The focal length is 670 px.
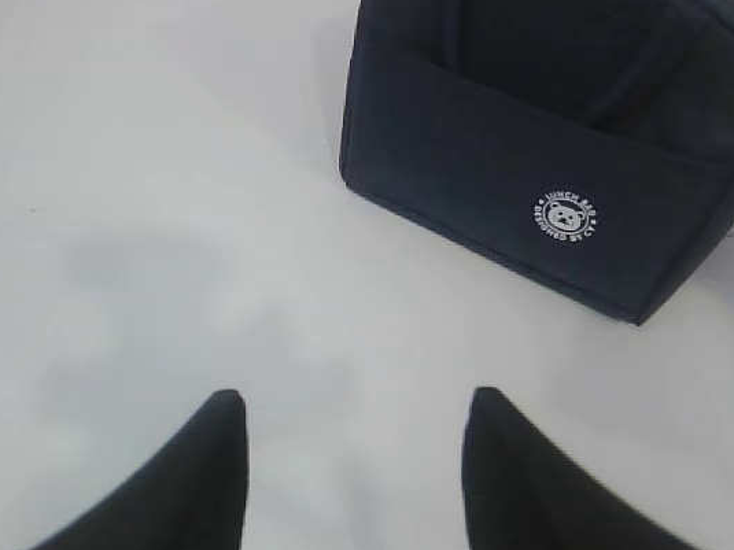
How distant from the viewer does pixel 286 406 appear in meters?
0.370

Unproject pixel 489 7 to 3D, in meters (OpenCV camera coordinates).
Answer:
(0.060, -0.132, 0.334)

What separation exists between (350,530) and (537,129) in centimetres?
22.1

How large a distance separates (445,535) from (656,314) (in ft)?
0.636

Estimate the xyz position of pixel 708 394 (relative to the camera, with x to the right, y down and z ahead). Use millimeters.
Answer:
(193, 67, 395)

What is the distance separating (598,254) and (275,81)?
11.18 inches

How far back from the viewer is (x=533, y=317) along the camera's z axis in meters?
0.417

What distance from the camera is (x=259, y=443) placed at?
0.357 metres

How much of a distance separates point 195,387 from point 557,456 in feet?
1.005

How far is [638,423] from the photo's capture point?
1.253 feet

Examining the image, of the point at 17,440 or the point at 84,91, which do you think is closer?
the point at 17,440

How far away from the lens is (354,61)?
15.40 inches

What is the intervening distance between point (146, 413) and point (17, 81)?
30.4cm

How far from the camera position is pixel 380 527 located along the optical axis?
33.8 cm

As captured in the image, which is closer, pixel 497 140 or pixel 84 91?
pixel 497 140

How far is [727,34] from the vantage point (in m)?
0.282

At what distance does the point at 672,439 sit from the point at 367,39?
10.83 inches

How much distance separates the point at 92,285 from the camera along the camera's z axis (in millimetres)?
405

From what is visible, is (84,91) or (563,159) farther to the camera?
(84,91)

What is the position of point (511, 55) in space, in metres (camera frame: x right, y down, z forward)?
(0.072, -0.110, 0.341)

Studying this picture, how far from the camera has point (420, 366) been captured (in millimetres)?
391
